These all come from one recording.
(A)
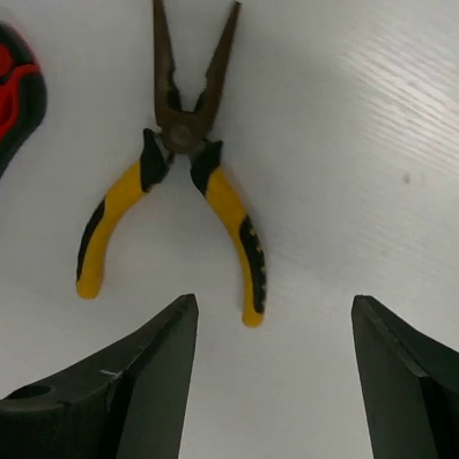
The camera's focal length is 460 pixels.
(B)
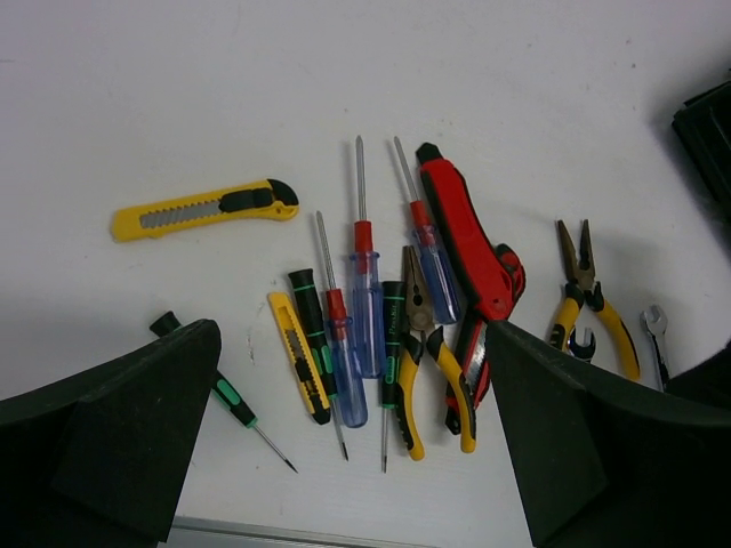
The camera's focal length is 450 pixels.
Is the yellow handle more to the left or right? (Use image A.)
left
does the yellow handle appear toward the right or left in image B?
right
